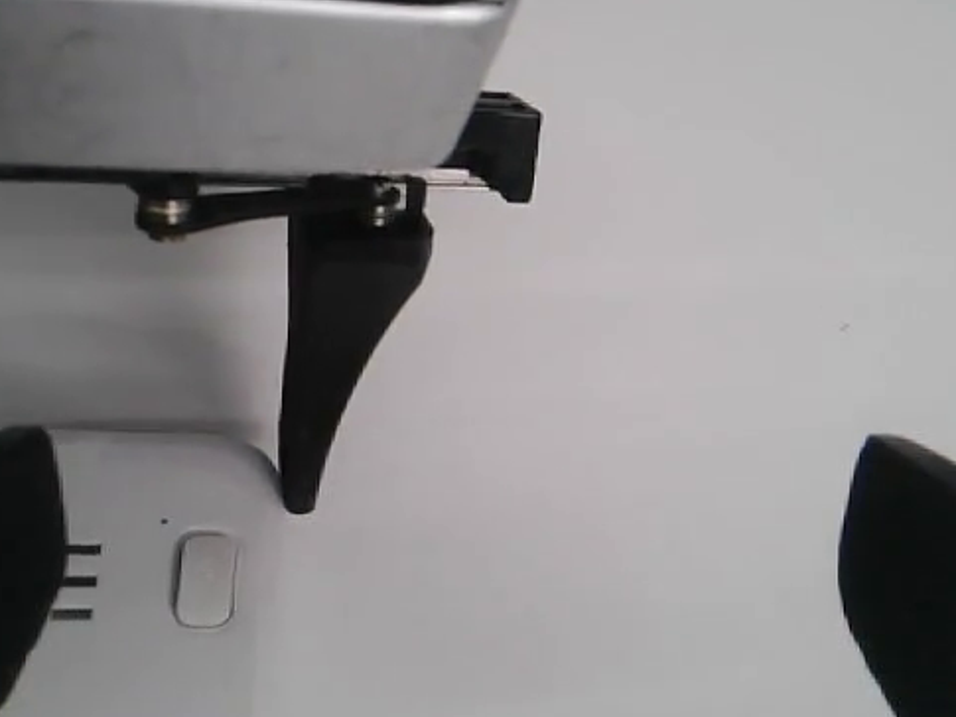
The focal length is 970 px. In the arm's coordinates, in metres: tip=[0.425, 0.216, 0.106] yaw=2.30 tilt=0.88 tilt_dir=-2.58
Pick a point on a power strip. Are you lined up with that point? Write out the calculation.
Power strip: at (131, 702)
Where the gripper would land, going straight down: (328, 679)
Gap right in the image ≈ -0.041 m
Gap up in the image ≈ -0.009 m
Image right, in the arm's axes = (cos(yaw), sin(yaw)) = (cos(2.30), sin(2.30)) = (-0.666, 0.746)
Image up, in the arm's axes = (-sin(yaw), cos(yaw)) = (-0.746, -0.666)
Move = gap right · image right + gap up · image up = -0.041 · (-0.666, 0.746) + (-0.009) · (-0.746, -0.666) = (0.034, -0.025) m
Target = tip + move = (0.425, 0.216) + (0.034, -0.025) = (0.459, 0.191) m
Distance to move = √(0.034² + (-0.025)²) = 0.042 m
Lined up (within 0.02 m)? 0.042 ≥ 0.02, so no
